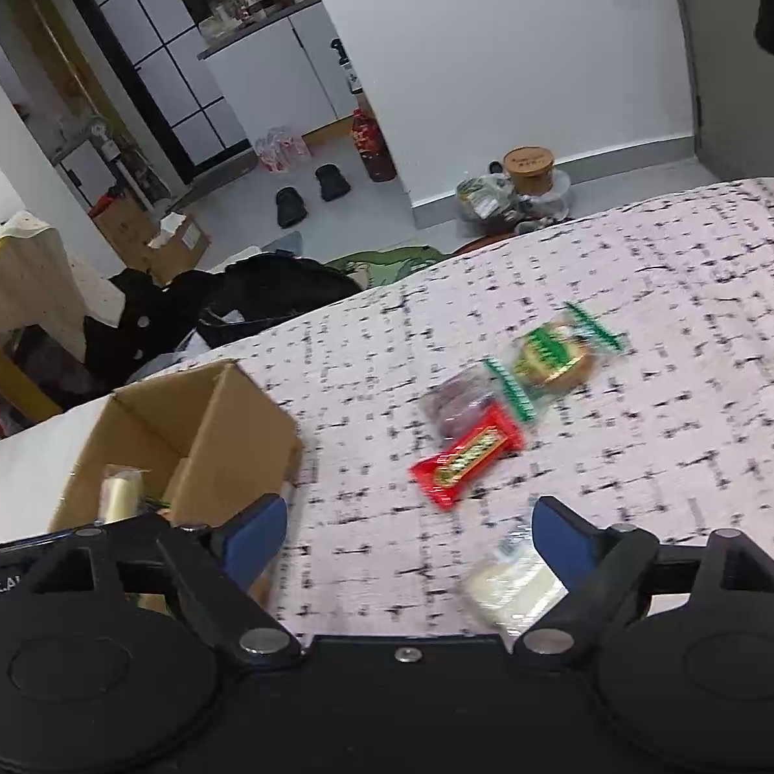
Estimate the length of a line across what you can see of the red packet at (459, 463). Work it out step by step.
Real size ≈ 7.2 cm
Edges: (424, 492), (513, 421)
Size in the image = √((513 - 424)² + (492 - 421)²) = 114 px
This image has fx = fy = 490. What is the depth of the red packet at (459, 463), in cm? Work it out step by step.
Depth = focal length × real size / size in the image = 490 × 7.2 / 114 = 30.9 cm
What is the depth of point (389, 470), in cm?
33.1
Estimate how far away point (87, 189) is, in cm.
213.3
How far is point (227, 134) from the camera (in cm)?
267.0
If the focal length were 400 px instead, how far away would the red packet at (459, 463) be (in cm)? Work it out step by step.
Depth = focal length × real size / size in the image = 400 × 7.2 / 114 = 25.3 cm
